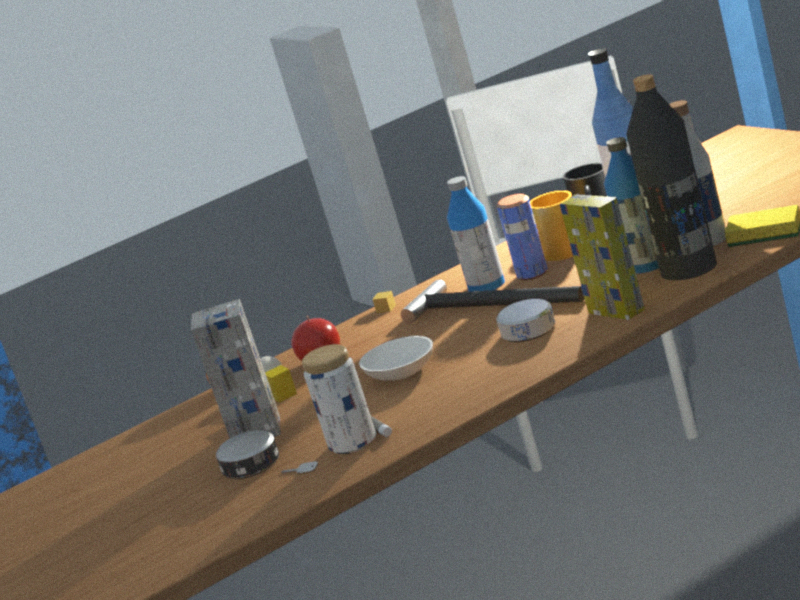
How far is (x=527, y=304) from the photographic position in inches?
99.08

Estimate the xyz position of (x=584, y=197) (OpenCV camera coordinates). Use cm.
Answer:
(27.1, -15.1, 244.0)

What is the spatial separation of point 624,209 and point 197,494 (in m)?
0.793

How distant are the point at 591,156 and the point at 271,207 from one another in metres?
2.898

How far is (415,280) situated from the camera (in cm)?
530.4

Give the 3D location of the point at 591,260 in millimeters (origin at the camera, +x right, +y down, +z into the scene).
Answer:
(282, -58, 2447)

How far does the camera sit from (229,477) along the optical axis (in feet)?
7.600

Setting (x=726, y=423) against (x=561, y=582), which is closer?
(x=561, y=582)

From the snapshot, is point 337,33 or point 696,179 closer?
point 696,179

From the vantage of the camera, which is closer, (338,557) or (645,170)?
(645,170)

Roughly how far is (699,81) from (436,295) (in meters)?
4.307

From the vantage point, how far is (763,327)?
439.5 centimetres

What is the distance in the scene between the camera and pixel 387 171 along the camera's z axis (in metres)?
6.828

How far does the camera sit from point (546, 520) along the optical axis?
3770mm

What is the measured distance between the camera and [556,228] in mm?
2734

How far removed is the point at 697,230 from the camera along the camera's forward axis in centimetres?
250.1

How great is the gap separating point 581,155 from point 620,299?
67.34 inches
